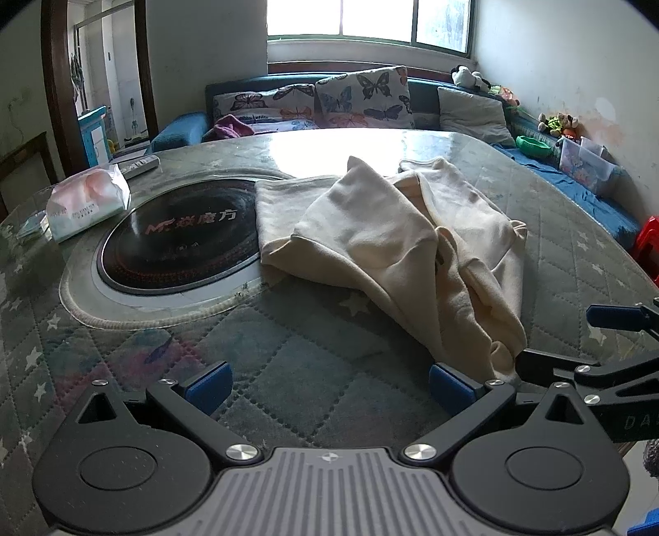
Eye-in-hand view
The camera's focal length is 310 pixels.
point-to-point distance the crumpled cream garment at x=412, y=247–the black inset cooktop at x=177, y=235: 0.25 m
point-to-point distance the spot at x=314, y=214–the tissue pack at x=86, y=198: 0.31 m
point-to-point distance the spot at x=271, y=186–the remote at x=137, y=166: 0.30 m
point-to-point distance the spot at x=324, y=352–the spot at x=339, y=169: 0.31 m
